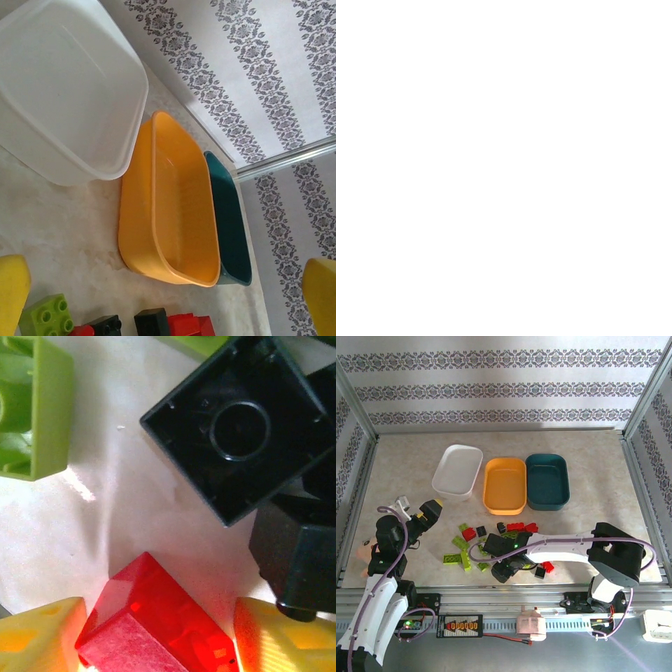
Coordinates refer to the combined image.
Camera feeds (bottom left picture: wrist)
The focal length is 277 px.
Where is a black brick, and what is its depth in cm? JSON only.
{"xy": [243, 427], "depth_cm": 6.1}
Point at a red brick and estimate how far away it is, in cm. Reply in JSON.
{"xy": [145, 623], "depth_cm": 6.5}
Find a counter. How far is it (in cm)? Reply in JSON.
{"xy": [117, 511], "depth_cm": 9.0}
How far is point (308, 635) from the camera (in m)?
0.069
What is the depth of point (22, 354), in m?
0.071
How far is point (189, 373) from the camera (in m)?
0.077
